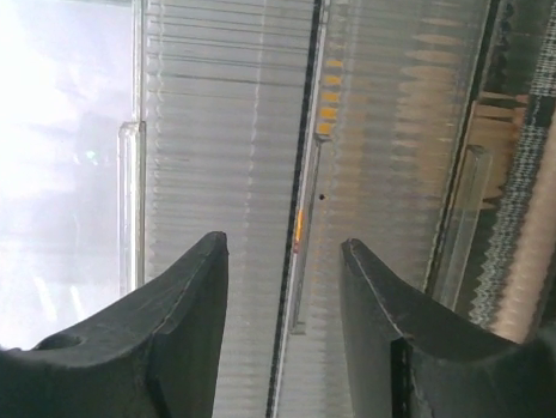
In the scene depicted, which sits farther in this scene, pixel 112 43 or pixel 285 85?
pixel 112 43

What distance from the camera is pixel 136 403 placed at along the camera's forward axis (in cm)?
6.3

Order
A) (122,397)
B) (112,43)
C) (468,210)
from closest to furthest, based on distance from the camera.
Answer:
(122,397) < (468,210) < (112,43)

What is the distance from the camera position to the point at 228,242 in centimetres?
16.2

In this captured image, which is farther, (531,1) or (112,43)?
(112,43)

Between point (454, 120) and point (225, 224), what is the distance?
3.06 inches

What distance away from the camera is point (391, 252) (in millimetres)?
172

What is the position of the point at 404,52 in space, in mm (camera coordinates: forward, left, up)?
(148, -37, 46)

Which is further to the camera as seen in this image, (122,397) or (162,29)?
(162,29)

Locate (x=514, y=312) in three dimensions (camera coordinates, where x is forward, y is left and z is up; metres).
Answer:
(0.191, -0.088, -0.038)

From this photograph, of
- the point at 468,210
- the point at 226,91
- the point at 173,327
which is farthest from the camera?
the point at 468,210

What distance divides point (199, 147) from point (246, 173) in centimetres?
1.6

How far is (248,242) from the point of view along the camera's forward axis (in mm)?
163

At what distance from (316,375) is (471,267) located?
0.220ft

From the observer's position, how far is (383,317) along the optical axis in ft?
0.28

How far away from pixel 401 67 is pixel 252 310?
0.09 meters

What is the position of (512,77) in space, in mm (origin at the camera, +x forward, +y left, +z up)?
(156, -73, 41)

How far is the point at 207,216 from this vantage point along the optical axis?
158 mm

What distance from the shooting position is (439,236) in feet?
0.56

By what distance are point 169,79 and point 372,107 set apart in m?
0.06

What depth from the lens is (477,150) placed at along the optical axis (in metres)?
0.16

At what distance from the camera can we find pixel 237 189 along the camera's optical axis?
15.7 cm

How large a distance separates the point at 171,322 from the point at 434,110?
0.11m
